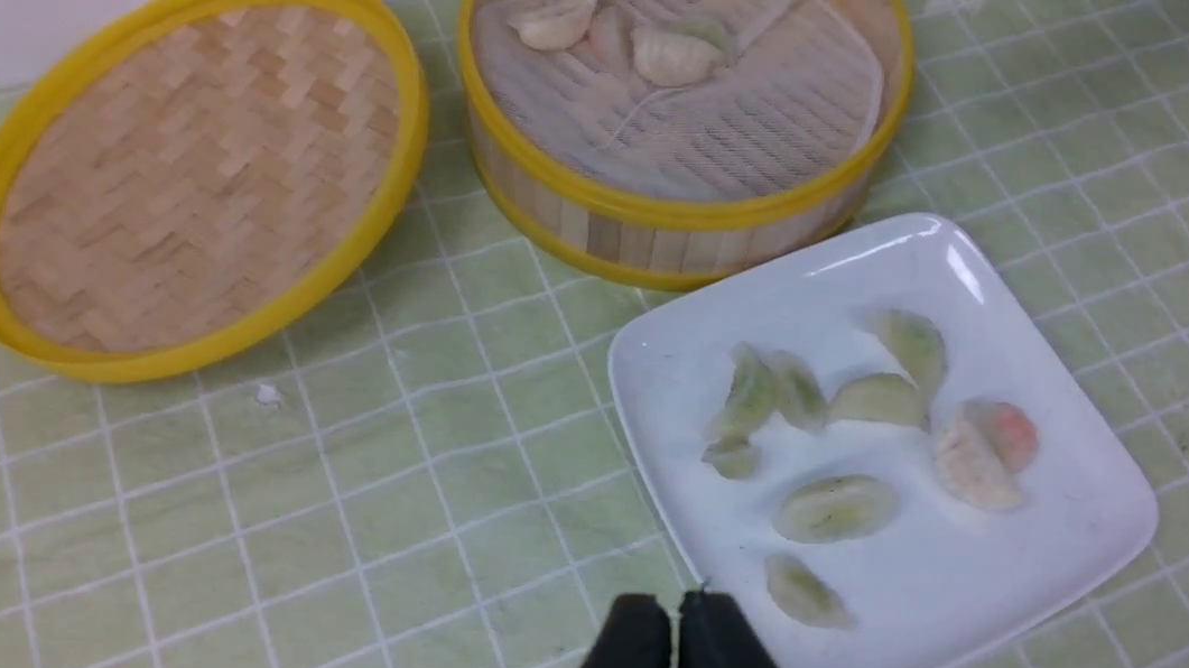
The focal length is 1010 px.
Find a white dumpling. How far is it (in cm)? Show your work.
Location: (976, 478)
Edge pixels: (944, 430), (998, 510)
Span in the image = √((998 - 944)² + (510 - 430)²) = 97 px
Physical span ≈ 4.8 cm
Distance from the camera = focal length · physical span / span in the image = 1010 · 4.8 / 97 = 50.0 cm
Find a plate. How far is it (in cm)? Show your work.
Location: (960, 575)
Edge pixels: (767, 263), (989, 648)
Span in the image = √((989 - 767)² + (648 - 263)²) = 444 px
Physical span ≈ 23.3 cm
Distance from the camera = focal length · physical span / span in the image = 1010 · 23.3 / 444 = 53.0 cm
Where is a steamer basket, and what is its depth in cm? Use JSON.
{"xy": [657, 242], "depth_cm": 54.1}
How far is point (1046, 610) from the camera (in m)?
0.502
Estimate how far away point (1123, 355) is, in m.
0.585
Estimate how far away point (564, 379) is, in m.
0.549
